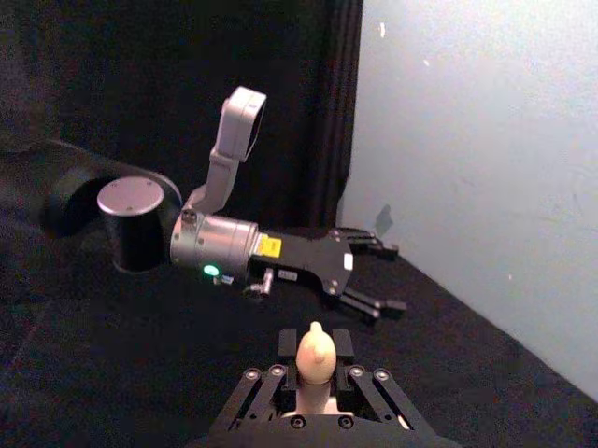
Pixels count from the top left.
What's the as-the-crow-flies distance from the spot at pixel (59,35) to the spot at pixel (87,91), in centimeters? 11.1 cm or so.
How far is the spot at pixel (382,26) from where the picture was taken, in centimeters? The camera is 81.3 cm from the spot at pixel (382,26).
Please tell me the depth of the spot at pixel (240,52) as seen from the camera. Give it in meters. It's roughly 0.856 m from the lens.
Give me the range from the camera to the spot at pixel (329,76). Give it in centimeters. About 92.0 cm.
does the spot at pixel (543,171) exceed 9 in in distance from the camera Yes.
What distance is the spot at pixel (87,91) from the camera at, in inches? The camera is 30.7 in from the spot at pixel (87,91).
